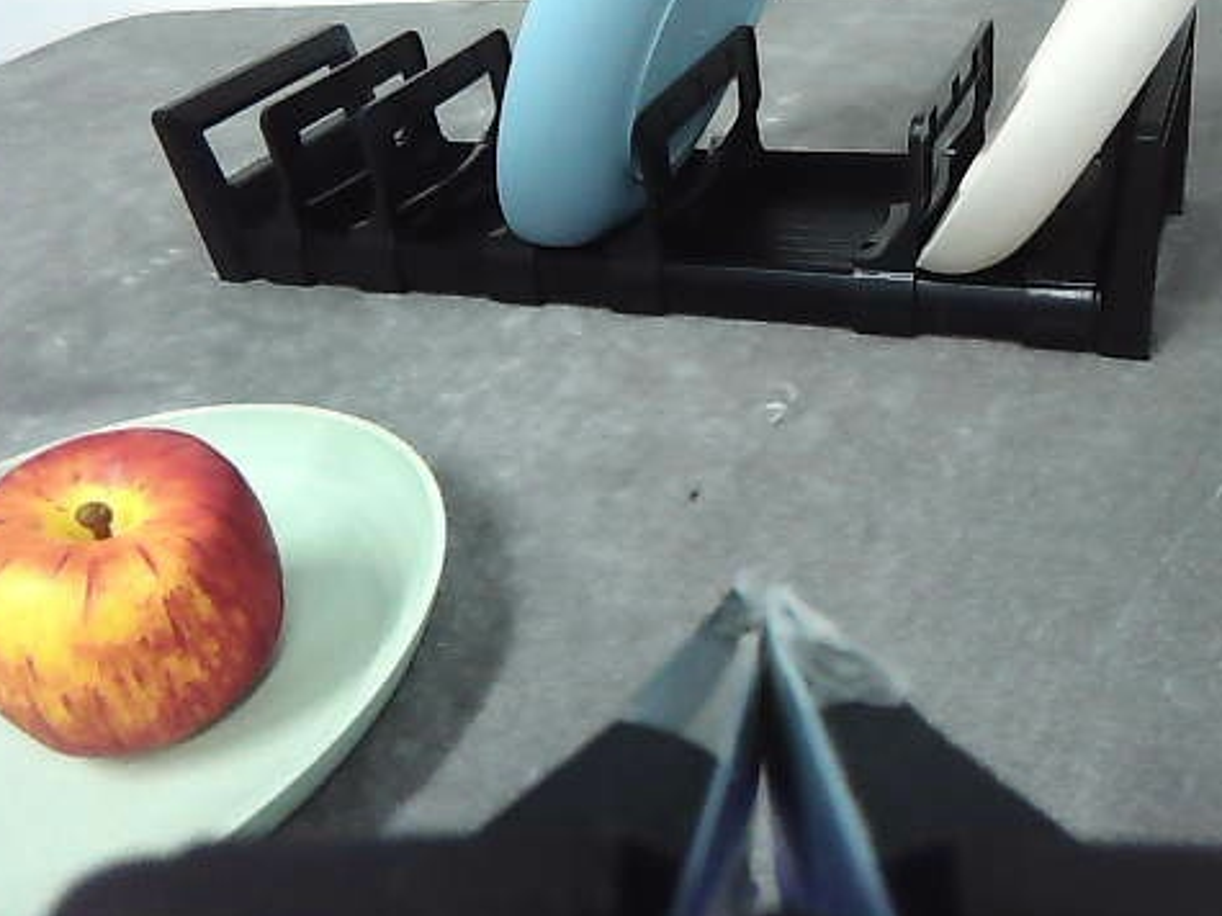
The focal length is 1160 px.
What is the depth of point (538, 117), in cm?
37.6
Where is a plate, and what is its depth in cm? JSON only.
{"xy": [29, 816], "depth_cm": 27.6}
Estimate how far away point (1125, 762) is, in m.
0.251
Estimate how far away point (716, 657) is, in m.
0.109
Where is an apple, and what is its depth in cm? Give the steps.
Location: (109, 575)
Opposite edges: (55, 445), (178, 740)
Span in pixels = √((178 - 55)² + (740 - 445)²) = 320 px
Actual span ≈ 7.6 cm
Depth = focal length · actual span / span in pixels = 1160 · 7.6 / 320 = 27.6 cm
